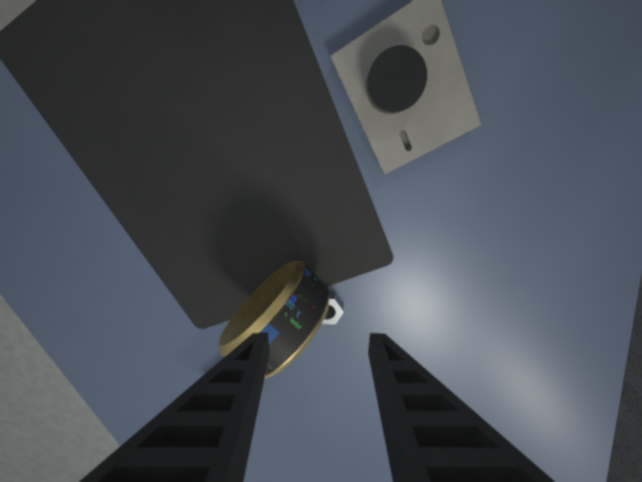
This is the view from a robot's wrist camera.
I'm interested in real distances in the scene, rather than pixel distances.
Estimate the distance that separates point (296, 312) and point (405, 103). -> 5.5 inches.
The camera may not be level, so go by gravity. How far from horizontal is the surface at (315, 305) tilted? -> 67 degrees.
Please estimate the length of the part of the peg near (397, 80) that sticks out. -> 0.6 inches.
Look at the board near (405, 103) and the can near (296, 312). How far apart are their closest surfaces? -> 3.3 inches.
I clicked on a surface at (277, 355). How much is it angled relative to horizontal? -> 14 degrees.
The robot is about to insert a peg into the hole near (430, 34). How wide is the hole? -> 0.4 inches.
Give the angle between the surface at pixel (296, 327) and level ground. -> 41 degrees.
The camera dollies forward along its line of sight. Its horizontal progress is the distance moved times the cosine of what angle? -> 68 degrees.
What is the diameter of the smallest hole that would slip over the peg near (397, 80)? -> 1.3 inches.
